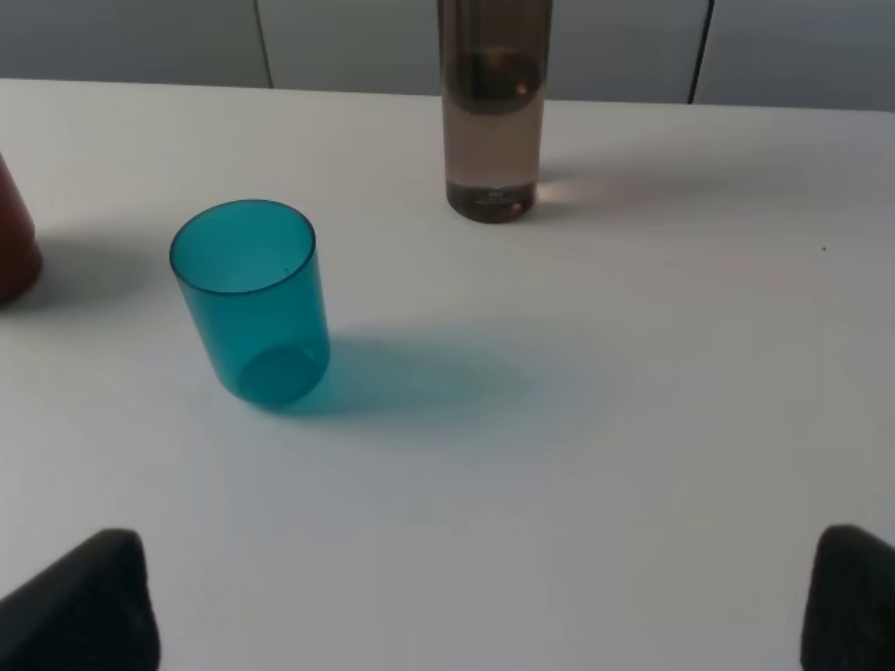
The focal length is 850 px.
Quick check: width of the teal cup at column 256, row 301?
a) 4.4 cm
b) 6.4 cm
b) 6.4 cm
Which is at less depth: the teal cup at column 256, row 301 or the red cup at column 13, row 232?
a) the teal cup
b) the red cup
a) the teal cup
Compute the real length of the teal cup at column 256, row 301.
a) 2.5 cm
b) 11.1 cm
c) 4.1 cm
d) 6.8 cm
b) 11.1 cm
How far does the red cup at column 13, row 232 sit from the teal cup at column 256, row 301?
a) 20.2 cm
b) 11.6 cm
a) 20.2 cm
